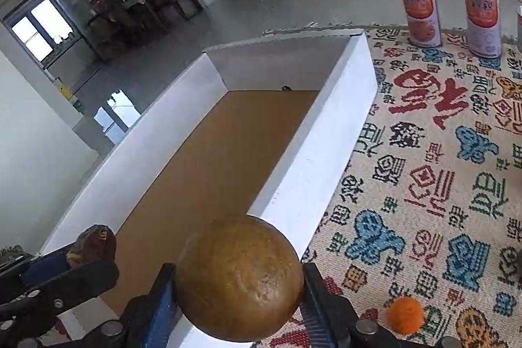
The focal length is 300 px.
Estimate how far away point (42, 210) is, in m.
1.742
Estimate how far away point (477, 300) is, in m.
0.182
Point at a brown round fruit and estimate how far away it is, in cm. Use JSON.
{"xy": [239, 272], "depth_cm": 9.5}
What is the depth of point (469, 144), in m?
0.268
